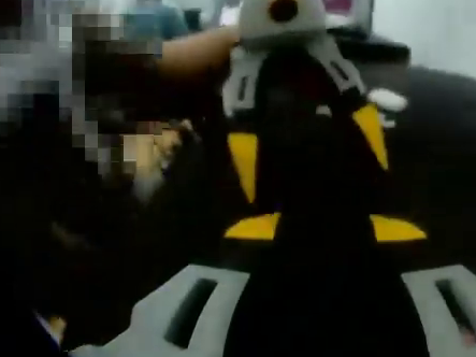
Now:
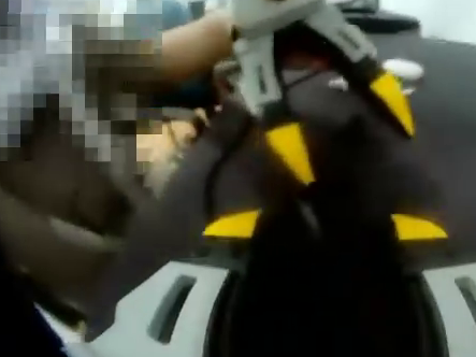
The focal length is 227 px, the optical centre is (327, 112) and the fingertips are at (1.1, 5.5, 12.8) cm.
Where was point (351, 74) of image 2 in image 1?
[337, 104]
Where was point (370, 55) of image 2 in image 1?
[357, 87]
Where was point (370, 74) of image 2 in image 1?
[354, 105]
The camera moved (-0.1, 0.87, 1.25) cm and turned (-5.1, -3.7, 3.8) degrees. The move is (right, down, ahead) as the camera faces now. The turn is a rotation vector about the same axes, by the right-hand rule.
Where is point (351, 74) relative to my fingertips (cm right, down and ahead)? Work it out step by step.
Match in image 1: (337, 104)
Lens distortion: small
Without the rotation = (337, 104) rotated by (5.1, 3.7, -3.8) degrees = (351, 82)
Shift in y = 82 - 74 = 8 px, too small to triangulate
Depth by eye ≈ 17.3 cm
Right of the camera = (x - centre x) · depth / focal length = (351 - 327) · 17.3 / 227 = 1.8 cm
Down from the camera = (y - centre y) · depth / focal length = (74 - 112) · 17.3 / 227 = -2.9 cm
Offset = (right, down, depth) - fingertips = (1.8, -2.9, 17.3) - (1.1, 5.5, 12.8) = (0.7, -8.4, 4.5) cm
Between the fingers? no
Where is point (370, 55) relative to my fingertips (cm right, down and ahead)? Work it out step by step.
Match in image 1: (357, 87)
Lens distortion: too large to triangulate
Depth by eye ≈ 17.2 cm
Right of the camera ≈ 3.4 cm
Down from the camera ≈ -4.5 cm
Offset = (right, down, depth) - fingertips = (3.4, -4.5, 17.2) - (1.1, 5.5, 12.8) = (2.3, -10.0, 4.4) cm
Between the fingers? no
